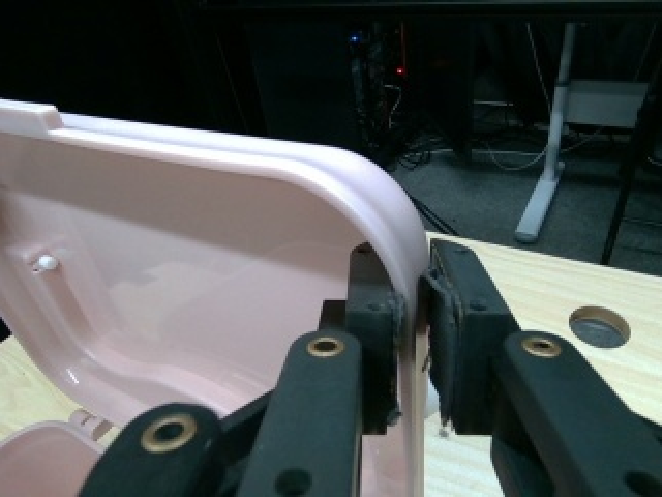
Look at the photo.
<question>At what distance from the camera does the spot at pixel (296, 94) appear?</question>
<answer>1.5 m</answer>
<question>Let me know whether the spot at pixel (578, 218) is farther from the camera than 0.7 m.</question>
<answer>yep</answer>
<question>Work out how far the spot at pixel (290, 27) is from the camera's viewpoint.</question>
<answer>1.4 m</answer>
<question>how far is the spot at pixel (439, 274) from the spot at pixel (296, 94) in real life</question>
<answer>1.6 m</answer>
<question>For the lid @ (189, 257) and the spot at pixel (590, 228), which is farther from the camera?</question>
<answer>the spot at pixel (590, 228)</answer>
